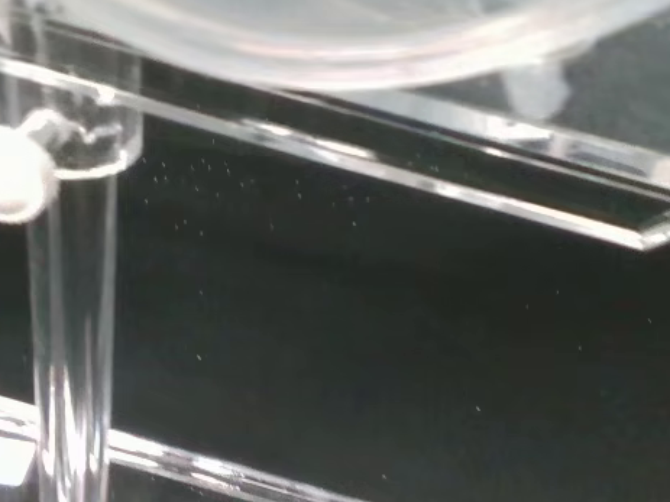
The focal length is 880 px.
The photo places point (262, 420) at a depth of 29.8 cm.
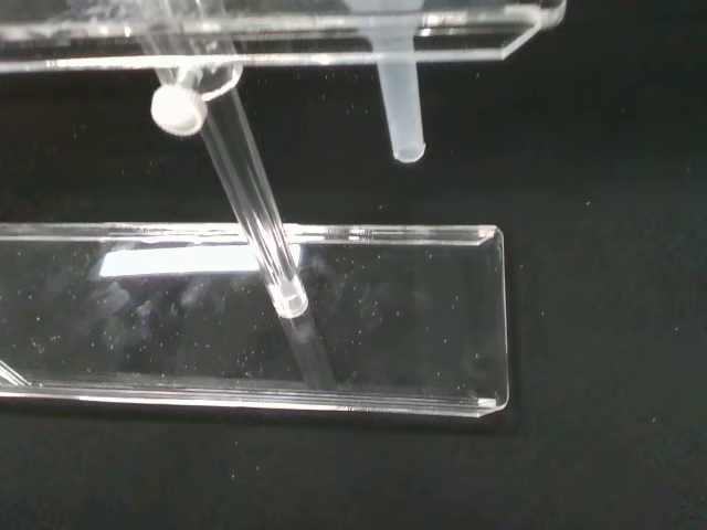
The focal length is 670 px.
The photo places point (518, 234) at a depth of 33.4 cm.
